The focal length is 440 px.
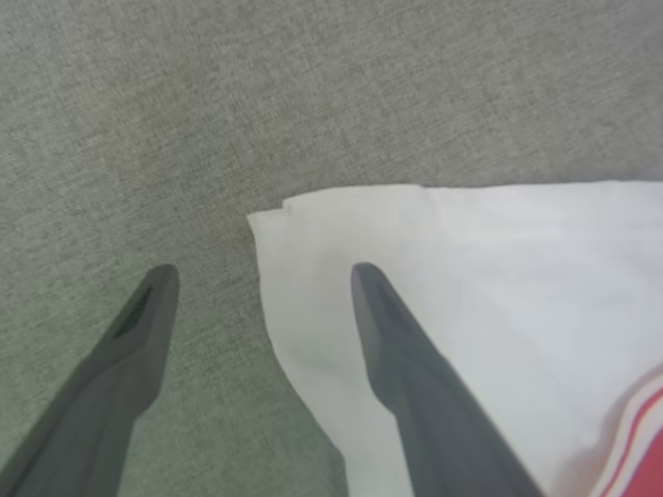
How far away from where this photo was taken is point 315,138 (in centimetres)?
13.3

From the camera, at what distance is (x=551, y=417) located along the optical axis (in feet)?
0.461

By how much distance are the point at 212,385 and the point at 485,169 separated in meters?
0.106

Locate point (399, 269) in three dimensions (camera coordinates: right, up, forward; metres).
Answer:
(0.021, -0.006, 0.137)

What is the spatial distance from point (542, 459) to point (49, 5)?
0.204 meters

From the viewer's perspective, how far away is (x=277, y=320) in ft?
0.427

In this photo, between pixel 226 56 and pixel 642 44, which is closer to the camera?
pixel 226 56

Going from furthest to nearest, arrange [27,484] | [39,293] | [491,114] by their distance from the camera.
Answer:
[491,114] > [39,293] > [27,484]

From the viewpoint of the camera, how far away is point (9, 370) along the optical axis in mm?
117

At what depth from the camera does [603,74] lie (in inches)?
5.95

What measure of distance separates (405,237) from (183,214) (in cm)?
6.7

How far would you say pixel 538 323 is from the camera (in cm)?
14.1

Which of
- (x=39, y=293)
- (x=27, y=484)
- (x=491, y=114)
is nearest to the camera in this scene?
(x=27, y=484)

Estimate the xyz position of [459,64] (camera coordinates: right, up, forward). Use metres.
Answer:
(0.040, 0.058, 0.142)

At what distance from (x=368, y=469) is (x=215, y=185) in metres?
0.097

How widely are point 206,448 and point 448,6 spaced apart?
0.156 m

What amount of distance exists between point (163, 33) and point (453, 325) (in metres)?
0.125

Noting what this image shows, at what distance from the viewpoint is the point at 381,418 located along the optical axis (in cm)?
13.4

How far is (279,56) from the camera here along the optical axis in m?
0.133

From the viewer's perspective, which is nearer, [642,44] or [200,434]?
[200,434]

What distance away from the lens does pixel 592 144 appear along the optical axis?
0.150 meters

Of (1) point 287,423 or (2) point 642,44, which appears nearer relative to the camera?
(1) point 287,423

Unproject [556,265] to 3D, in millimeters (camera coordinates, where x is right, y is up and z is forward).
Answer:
(68, -5, 141)
